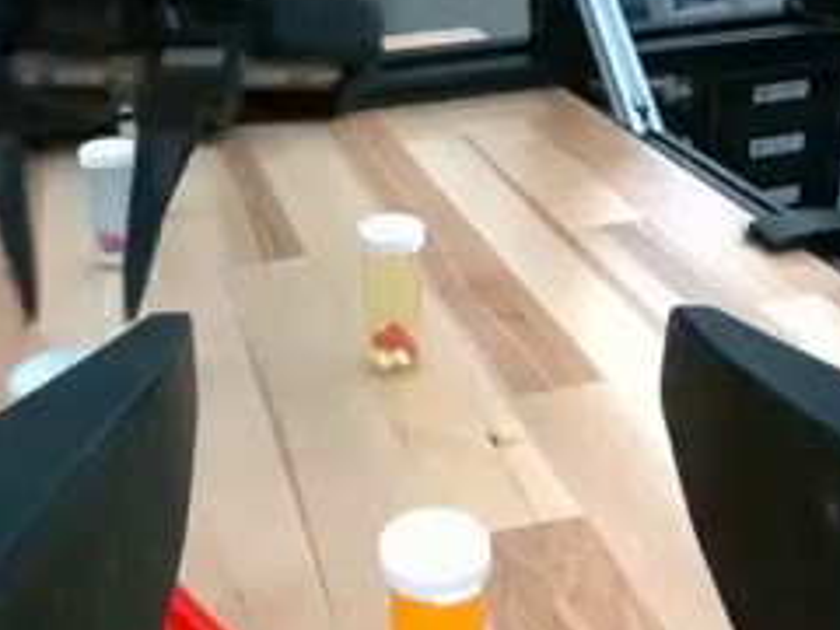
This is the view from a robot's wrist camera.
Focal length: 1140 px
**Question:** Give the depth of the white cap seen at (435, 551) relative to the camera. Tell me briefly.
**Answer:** From the lens, the white cap seen at (435, 551) is about 27.2 cm away.

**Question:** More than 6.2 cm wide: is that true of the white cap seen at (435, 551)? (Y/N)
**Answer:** N

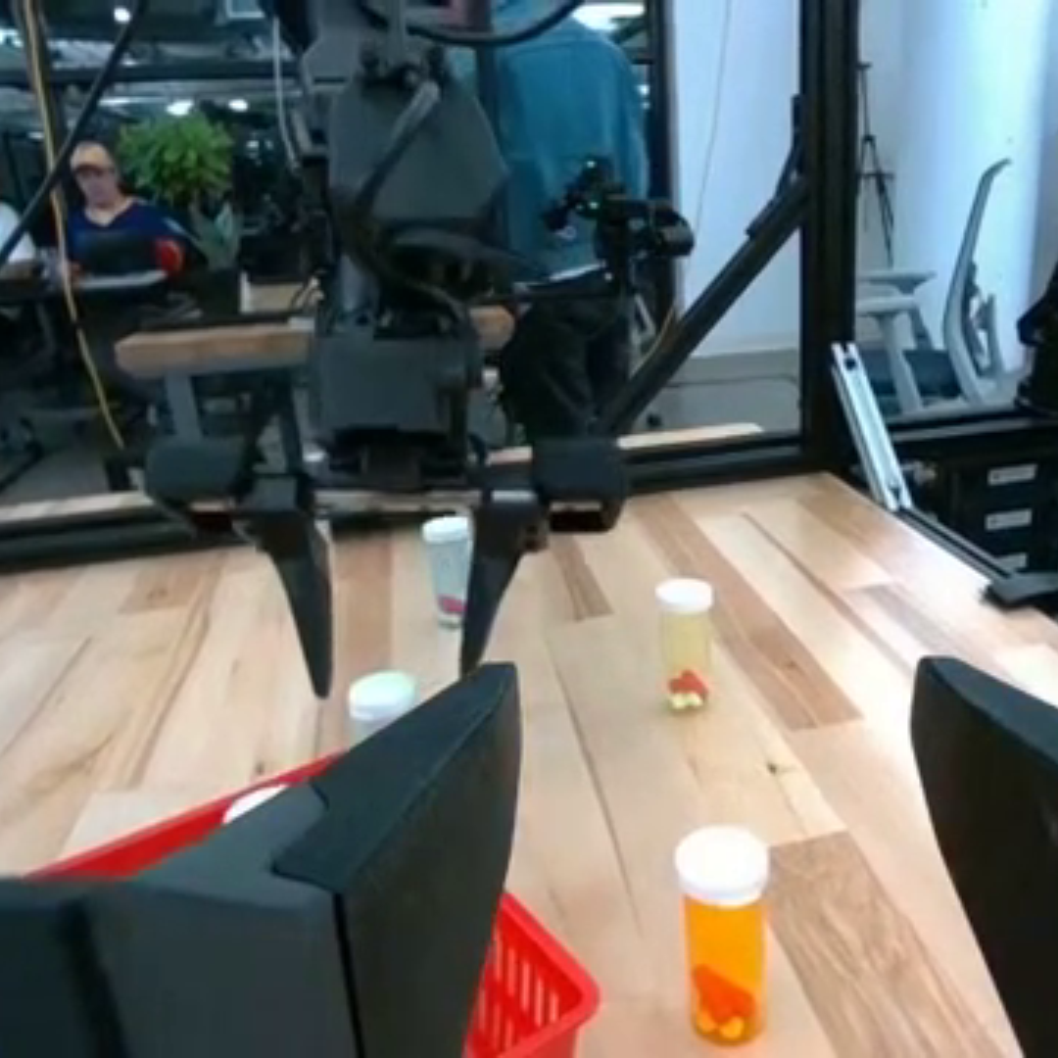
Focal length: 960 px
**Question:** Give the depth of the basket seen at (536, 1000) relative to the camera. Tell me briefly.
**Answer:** From the lens, the basket seen at (536, 1000) is about 25.0 cm away.

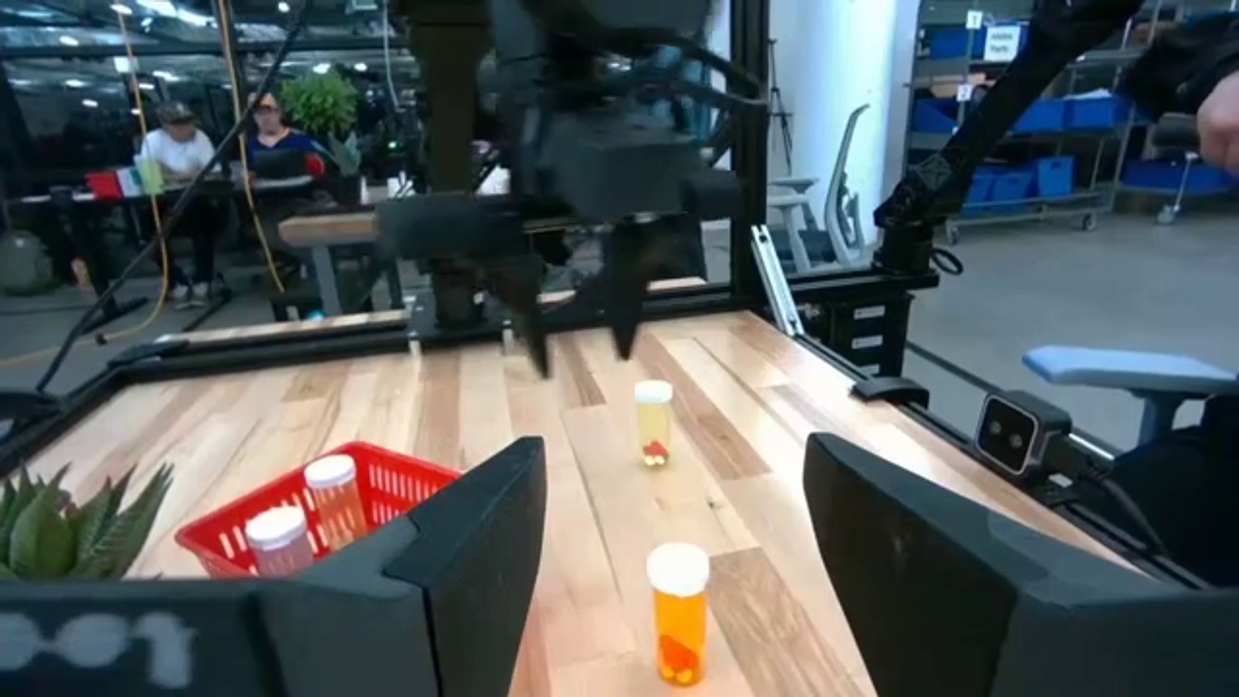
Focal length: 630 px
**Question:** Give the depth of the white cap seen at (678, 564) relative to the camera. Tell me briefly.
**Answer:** From the lens, the white cap seen at (678, 564) is about 27.3 cm away.

